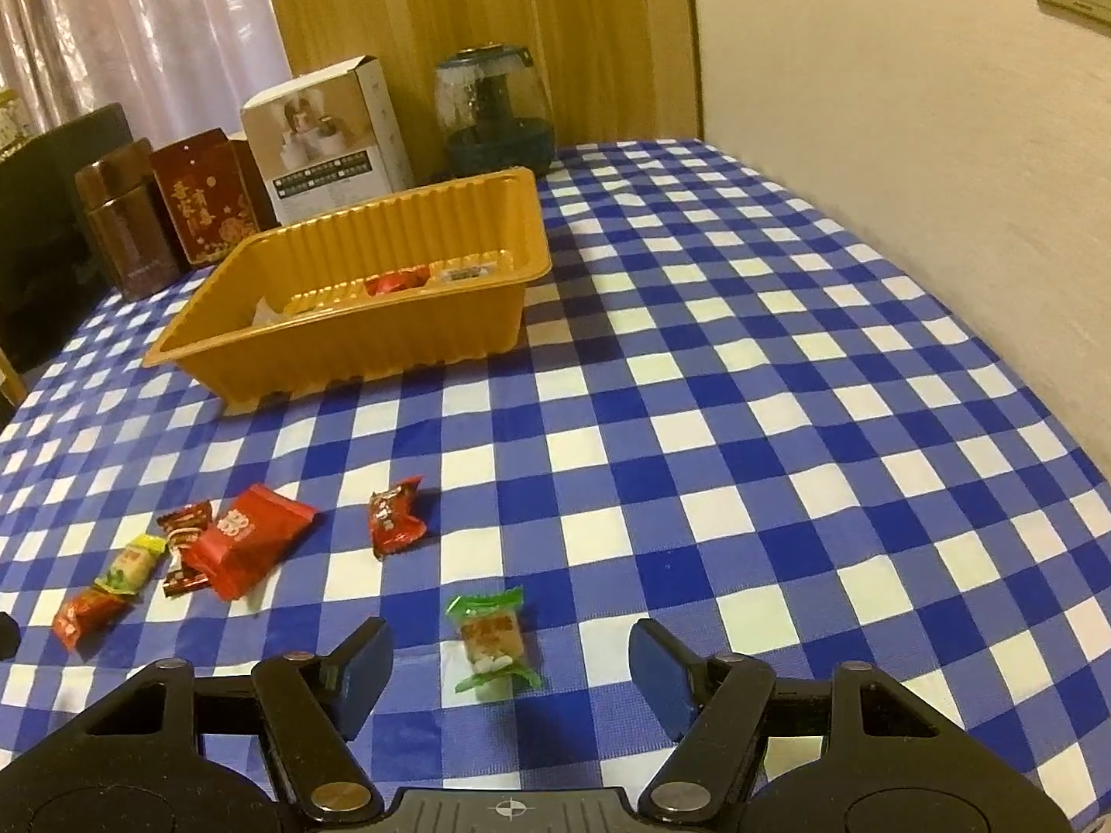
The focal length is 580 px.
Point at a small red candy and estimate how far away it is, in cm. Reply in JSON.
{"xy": [393, 526], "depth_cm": 25.5}
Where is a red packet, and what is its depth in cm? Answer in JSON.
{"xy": [246, 543], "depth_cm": 25.4}
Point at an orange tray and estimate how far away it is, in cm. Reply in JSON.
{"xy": [483, 225], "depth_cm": 44.8}
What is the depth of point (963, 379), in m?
0.271
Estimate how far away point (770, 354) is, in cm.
31.3
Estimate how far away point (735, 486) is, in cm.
25.2
